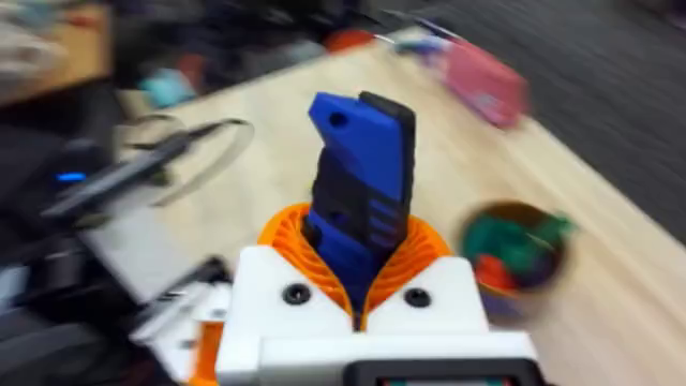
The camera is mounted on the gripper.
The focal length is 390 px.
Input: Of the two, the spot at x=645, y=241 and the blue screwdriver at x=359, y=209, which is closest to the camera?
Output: The blue screwdriver at x=359, y=209
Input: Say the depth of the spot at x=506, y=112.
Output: Roughly 73.5 cm
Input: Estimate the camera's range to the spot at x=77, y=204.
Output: Roughly 31.9 cm
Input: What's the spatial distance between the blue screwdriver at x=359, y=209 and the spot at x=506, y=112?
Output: Roughly 65.5 cm
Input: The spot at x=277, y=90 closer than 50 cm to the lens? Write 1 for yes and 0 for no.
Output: 0
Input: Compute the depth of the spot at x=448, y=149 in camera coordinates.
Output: Roughly 73.7 cm
